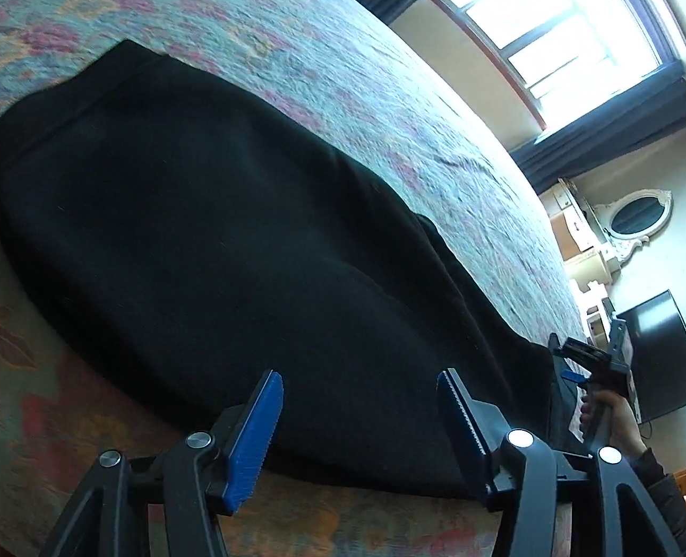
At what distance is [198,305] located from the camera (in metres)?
0.135

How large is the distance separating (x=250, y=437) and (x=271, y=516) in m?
0.081

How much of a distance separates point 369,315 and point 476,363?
13.3 centimetres

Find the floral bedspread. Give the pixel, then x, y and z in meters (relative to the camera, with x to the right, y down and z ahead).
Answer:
[305,71], at (-0.050, -0.264, 0.352)

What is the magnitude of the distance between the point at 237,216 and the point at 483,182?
677 millimetres

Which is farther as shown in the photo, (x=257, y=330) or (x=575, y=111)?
(x=575, y=111)

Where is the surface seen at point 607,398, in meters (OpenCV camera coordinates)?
(0.371, 0.166, 0.320)

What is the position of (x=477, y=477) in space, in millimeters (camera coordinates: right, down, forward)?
(35, 52, 68)

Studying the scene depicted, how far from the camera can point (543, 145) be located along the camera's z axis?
8.348 ft

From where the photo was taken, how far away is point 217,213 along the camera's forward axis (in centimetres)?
15.6

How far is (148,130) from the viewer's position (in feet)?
0.474

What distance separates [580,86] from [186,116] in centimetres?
370.2

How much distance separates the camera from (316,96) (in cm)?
33.2

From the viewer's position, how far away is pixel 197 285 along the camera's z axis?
0.137m

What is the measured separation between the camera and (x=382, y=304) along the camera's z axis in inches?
8.92

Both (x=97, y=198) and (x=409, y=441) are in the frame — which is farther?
(x=409, y=441)

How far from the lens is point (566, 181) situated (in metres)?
2.612

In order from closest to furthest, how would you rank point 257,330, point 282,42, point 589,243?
point 257,330 → point 282,42 → point 589,243
